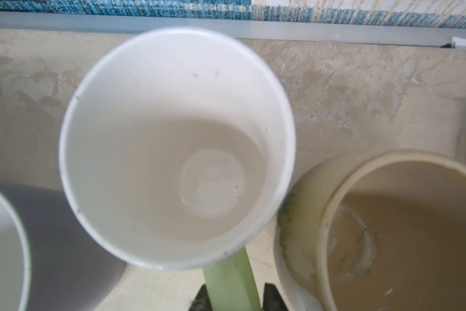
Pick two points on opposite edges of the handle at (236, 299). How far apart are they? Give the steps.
Physical size ~ 1.9 cm
Endpoints: (211, 306), (258, 293)
Size in the image = sqrt((258 - 211)**2 + (306 - 293)**2) = 49 px
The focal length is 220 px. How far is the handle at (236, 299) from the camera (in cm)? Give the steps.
Depth = focal length * physical size / size in the image = 220 * 1.9 / 49 = 8.5 cm
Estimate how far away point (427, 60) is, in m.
0.193
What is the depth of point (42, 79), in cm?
19.3
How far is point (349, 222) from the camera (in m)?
0.165
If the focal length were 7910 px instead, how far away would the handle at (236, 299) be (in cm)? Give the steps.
Depth = focal length * physical size / size in the image = 7910 * 1.9 / 49 = 306.7 cm
